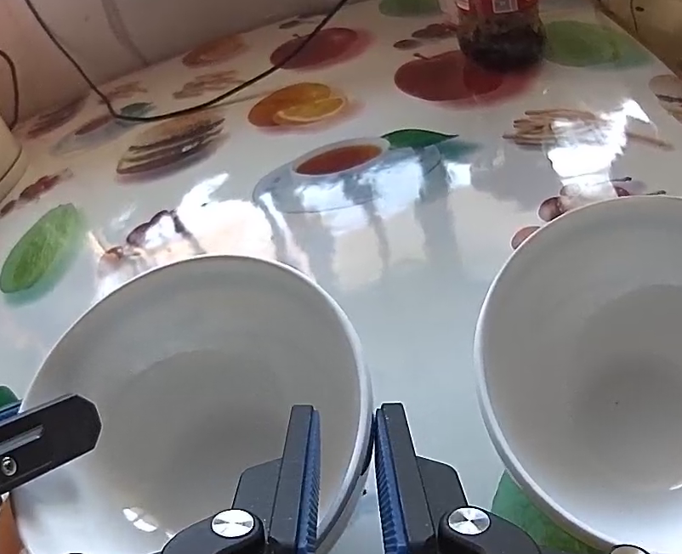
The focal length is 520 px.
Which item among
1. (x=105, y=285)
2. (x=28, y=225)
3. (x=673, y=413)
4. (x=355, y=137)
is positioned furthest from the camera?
(x=28, y=225)

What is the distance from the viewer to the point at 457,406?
0.183 m

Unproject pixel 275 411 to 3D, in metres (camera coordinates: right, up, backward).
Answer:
(-0.020, -0.041, -0.153)

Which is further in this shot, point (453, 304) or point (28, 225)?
point (28, 225)

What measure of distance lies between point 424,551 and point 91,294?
268mm

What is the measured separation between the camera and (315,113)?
353 millimetres

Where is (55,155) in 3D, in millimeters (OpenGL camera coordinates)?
(-284, 123, -457)

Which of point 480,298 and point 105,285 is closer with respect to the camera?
point 480,298

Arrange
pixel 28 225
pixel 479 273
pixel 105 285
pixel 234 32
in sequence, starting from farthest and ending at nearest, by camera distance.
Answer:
pixel 234 32
pixel 28 225
pixel 105 285
pixel 479 273

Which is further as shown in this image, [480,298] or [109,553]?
[480,298]

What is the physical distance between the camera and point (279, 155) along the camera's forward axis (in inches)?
12.92

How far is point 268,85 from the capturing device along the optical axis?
410mm

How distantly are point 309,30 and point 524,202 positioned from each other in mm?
339

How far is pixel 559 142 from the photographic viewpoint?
26.6 cm

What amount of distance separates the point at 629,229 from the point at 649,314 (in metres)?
0.027

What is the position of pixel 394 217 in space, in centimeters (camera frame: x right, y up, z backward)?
(2.7, 3.0, -26.0)

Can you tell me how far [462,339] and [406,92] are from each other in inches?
8.17

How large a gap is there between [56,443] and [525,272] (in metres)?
0.143

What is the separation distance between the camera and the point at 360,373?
0.406 feet

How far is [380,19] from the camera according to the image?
0.454 m

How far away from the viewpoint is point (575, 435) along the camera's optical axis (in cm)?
14.6

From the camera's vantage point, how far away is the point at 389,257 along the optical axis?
24.2 cm

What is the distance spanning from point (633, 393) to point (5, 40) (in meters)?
0.706
